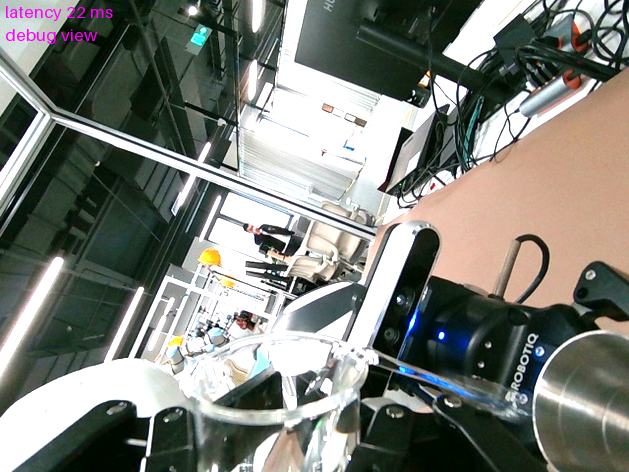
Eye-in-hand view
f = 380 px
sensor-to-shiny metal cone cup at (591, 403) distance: 5 in
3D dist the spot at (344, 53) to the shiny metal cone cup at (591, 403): 36 in
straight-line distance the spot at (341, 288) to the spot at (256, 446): 6 in
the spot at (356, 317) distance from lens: 9 in
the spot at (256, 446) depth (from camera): 4 in
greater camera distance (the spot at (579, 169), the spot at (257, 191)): the spot at (257, 191)
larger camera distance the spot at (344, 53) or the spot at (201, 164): the spot at (201, 164)
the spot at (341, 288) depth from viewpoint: 10 in
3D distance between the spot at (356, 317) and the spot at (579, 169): 17 in
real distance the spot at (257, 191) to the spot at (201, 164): 8 in
